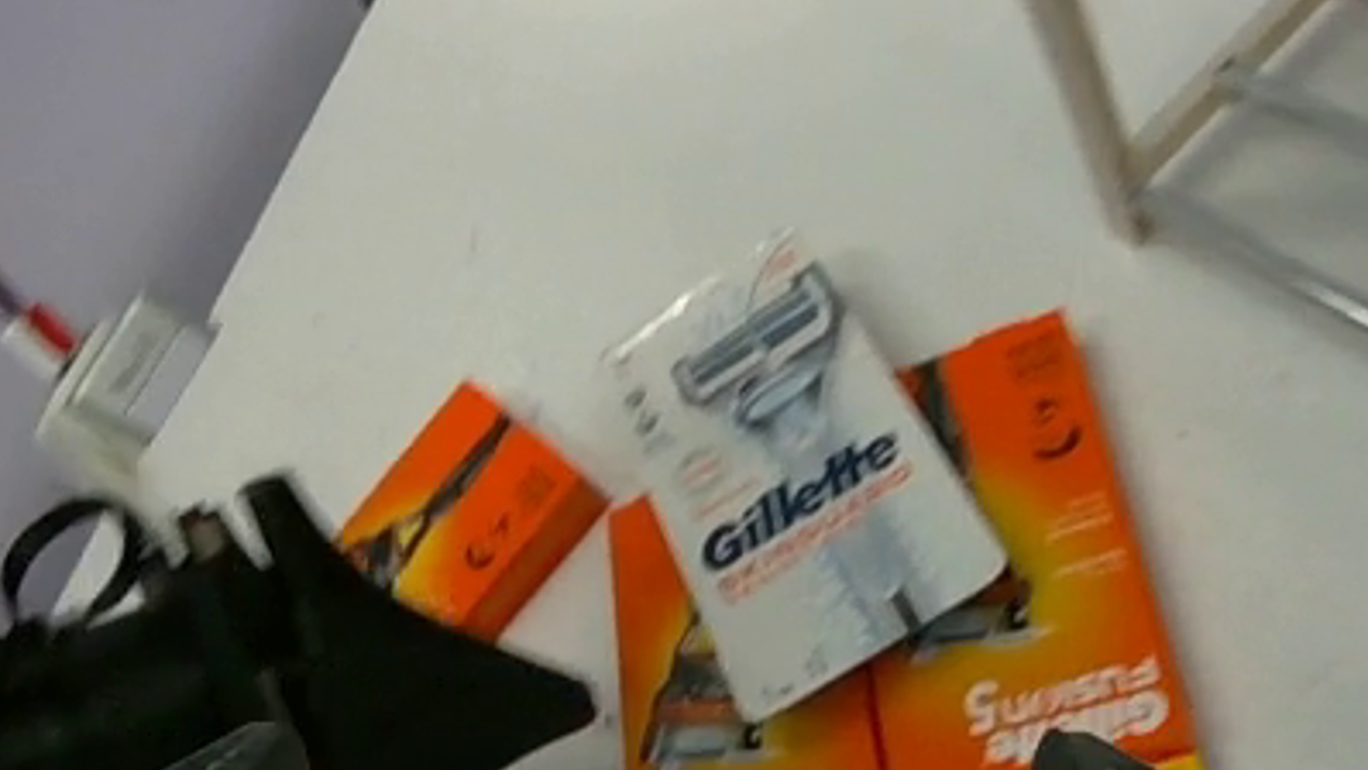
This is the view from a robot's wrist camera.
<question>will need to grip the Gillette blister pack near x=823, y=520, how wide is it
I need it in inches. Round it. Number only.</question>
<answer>4</answer>
